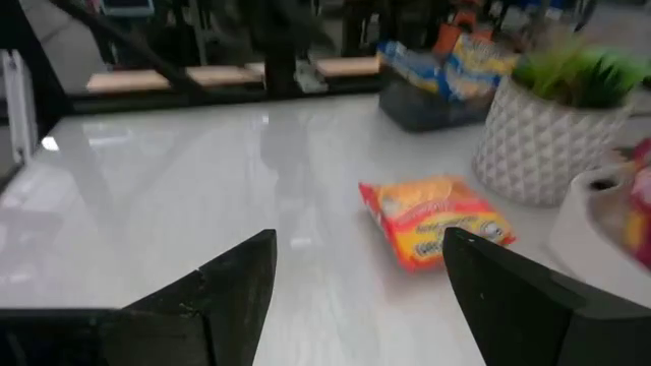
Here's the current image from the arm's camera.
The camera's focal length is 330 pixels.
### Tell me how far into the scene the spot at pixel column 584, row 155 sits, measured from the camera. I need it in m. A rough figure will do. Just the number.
0.35

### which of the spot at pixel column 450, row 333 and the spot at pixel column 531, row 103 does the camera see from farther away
spot at pixel column 531, row 103

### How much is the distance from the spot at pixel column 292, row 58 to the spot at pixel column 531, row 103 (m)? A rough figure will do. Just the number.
0.37

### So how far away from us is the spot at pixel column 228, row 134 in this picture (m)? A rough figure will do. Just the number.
0.50

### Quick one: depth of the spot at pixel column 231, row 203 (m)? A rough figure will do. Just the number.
0.39

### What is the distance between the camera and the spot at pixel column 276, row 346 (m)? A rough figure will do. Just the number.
0.26

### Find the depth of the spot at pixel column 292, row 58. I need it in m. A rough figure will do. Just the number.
0.55

